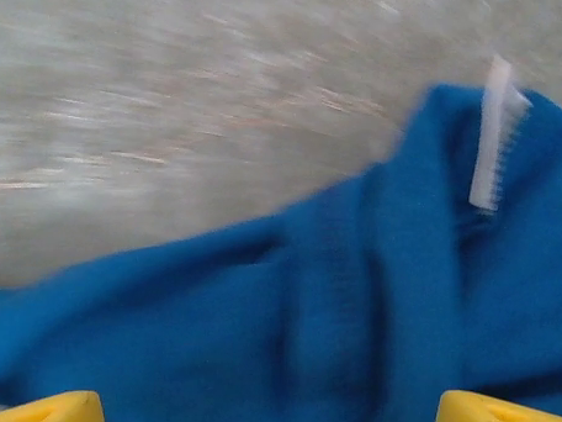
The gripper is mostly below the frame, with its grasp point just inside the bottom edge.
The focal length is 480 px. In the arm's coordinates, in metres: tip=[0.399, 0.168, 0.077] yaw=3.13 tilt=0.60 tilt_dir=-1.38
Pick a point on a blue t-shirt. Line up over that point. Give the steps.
Blue t-shirt: at (269, 359)
Where the gripper would land: (282, 390)
Error right in the picture ~ -0.004 m
Error up in the picture ~ 0.007 m
Picture right, in the arm's axes = (cos(yaw), sin(yaw)) = (cos(3.13), sin(3.13)) = (-1.000, 0.012)
Picture up, in the arm's axes = (-sin(yaw), cos(yaw)) = (-0.012, -1.000)
Move = error right * picture right + error up * picture up = -0.004 * (-1.000, 0.012) + 0.007 * (-0.012, -1.000) = (0.004, -0.007) m
Goal = tip + move = (0.399, 0.168) + (0.004, -0.007) = (0.403, 0.161) m
Distance to move = sqrt(0.004**2 + (-0.007)**2) = 0.008 m
Already lined up (within 0.02 m)? 0.008 < 0.02, so yes
